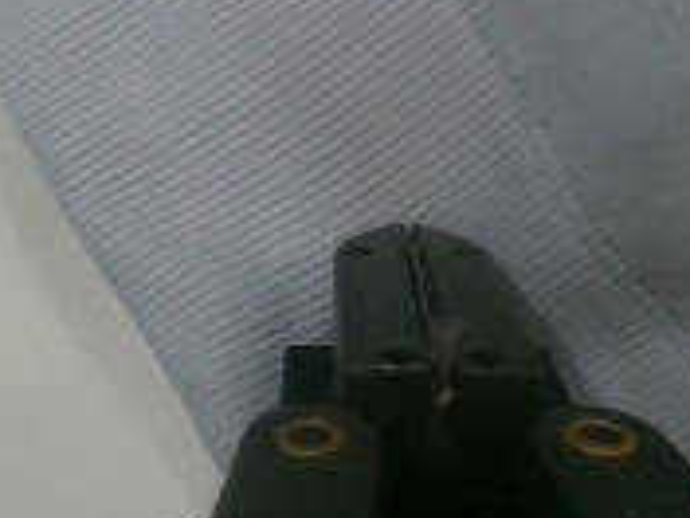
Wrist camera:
**Who's closer to the camera, the ribbing at (276, 182) or point (495, 315)?**
point (495, 315)

**How much further from the camera does point (527, 249) appear to be than point (519, 362)? (Unit: cm)**
2.4 cm.

**Tell me how far into the scene point (511, 217) sits, measured from the camera. (Unit: cm)**
It's roughly 11.0 cm from the lens.

**What's the distance from my viewpoint to point (56, 25)? (Unit: cm)**
Close to 12.5 cm.

**how far away is point (362, 45) from the camera in this shot
(Unit: cm)**
Point (362, 45) sits about 12.1 cm away.

